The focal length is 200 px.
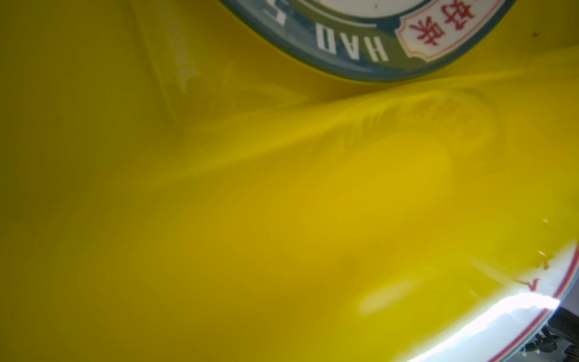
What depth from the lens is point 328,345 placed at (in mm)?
62

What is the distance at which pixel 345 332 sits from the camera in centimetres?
14.8

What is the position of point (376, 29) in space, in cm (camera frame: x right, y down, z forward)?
(3.6, -5.8, 8.4)

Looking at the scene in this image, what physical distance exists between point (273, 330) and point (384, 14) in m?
0.159

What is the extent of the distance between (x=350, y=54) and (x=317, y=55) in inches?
0.59

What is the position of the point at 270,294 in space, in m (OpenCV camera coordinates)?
(-0.011, 0.061, 0.117)

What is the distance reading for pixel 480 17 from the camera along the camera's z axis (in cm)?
9.1

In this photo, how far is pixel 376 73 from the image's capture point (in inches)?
3.39

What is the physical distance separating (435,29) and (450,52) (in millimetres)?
12

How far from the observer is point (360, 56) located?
8.3 cm

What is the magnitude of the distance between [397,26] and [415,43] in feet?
0.035

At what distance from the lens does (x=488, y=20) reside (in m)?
0.092

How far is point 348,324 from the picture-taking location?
0.149 m

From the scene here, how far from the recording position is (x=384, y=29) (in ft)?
0.278

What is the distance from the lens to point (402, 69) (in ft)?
0.293

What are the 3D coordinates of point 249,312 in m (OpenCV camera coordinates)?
(-0.022, 0.067, 0.110)
